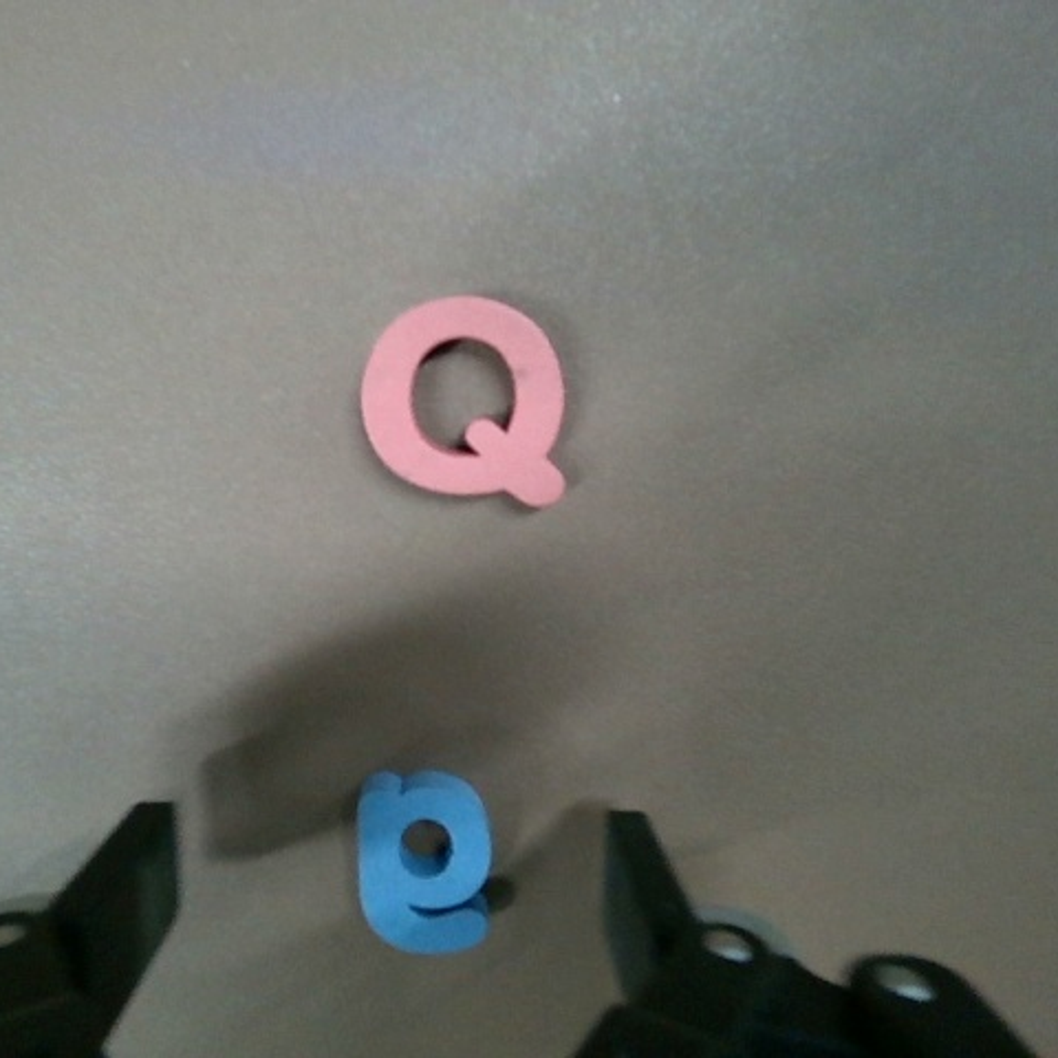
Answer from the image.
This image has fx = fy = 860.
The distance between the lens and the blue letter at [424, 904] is 15.4 cm.
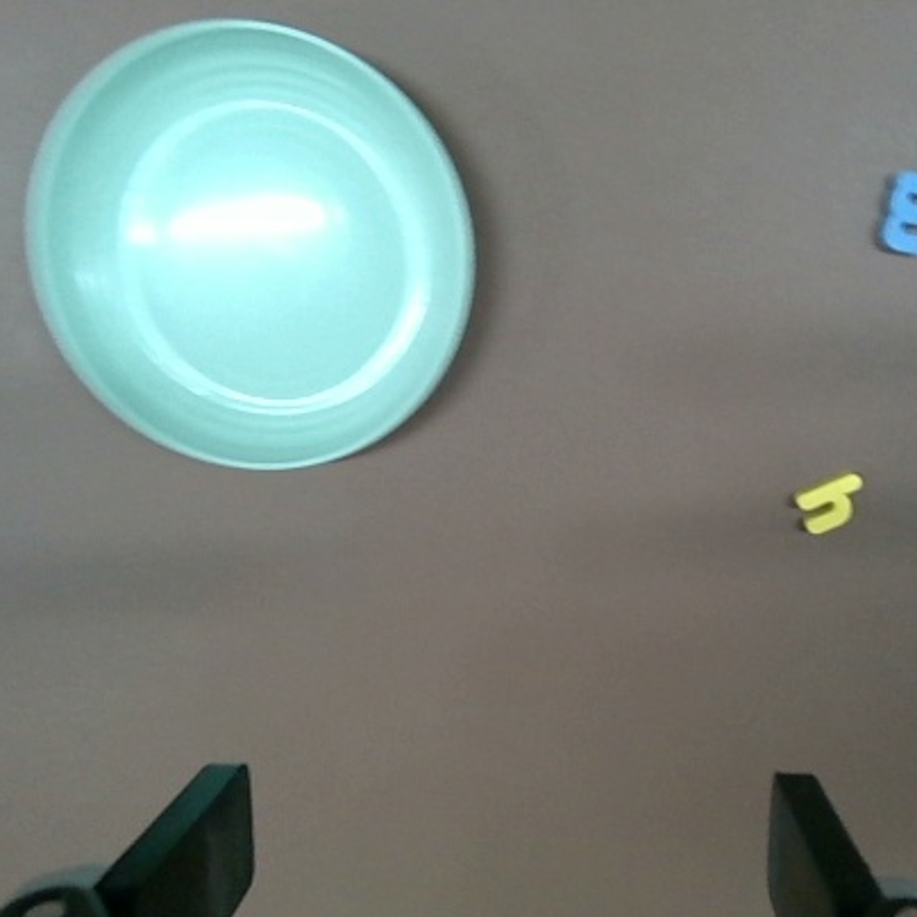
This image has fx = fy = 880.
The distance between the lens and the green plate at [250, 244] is 42.0 cm.
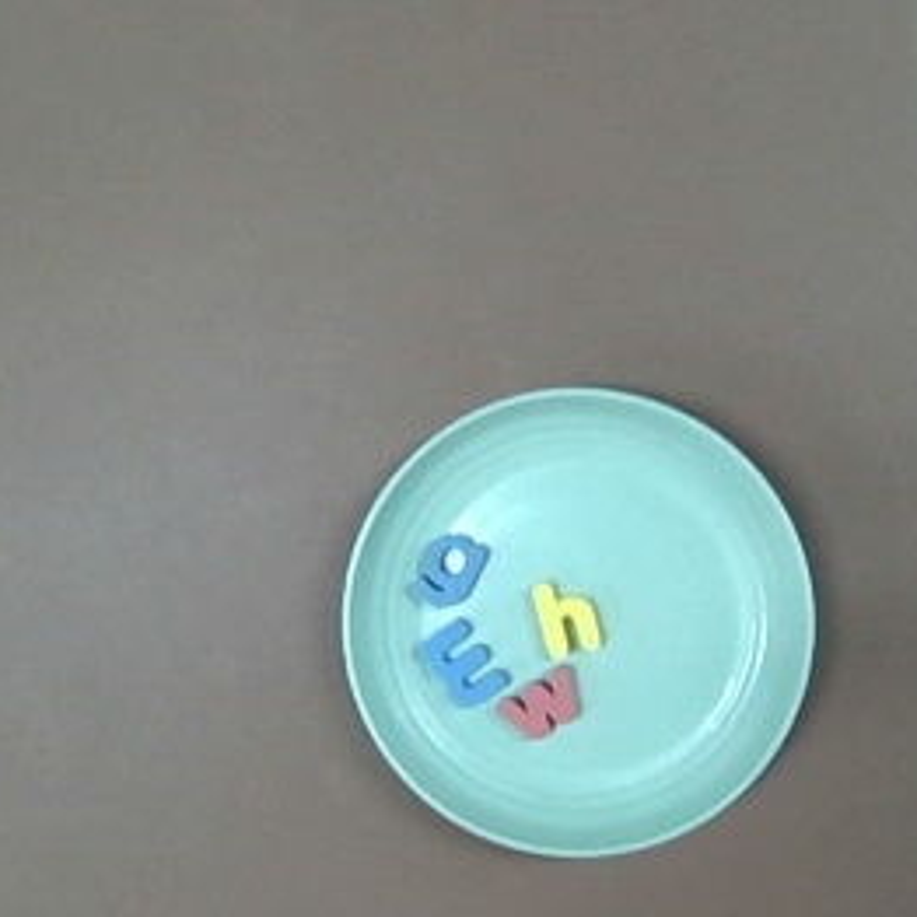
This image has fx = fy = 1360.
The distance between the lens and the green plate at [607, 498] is 58.9 cm.
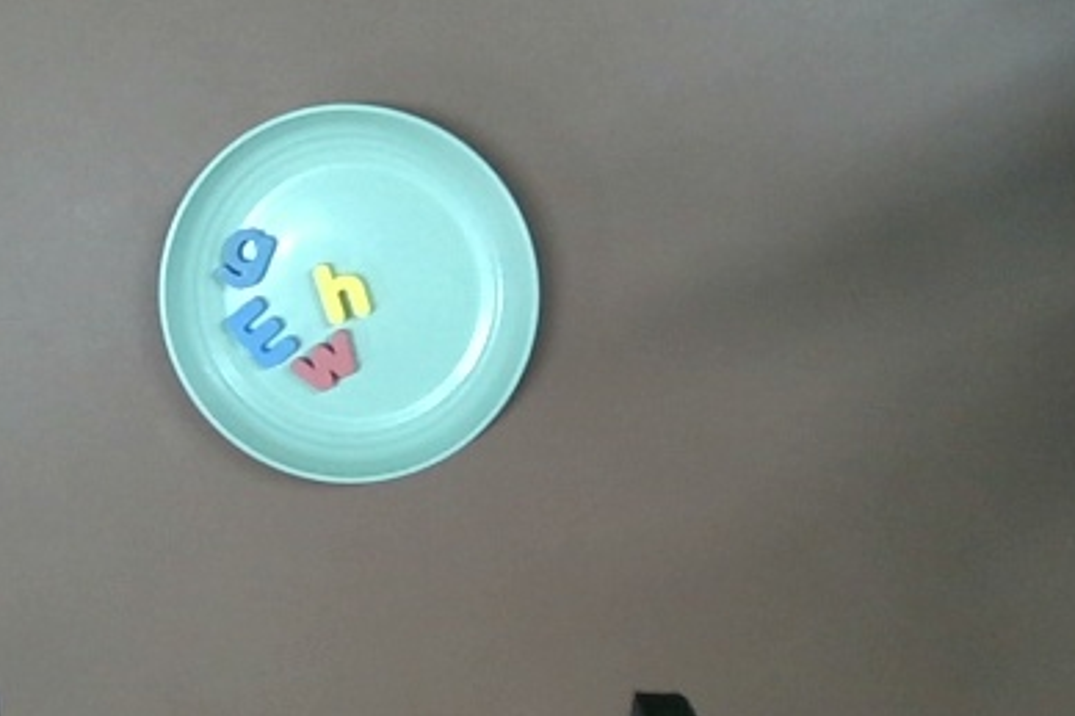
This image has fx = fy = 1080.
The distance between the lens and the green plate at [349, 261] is 58.1 cm.
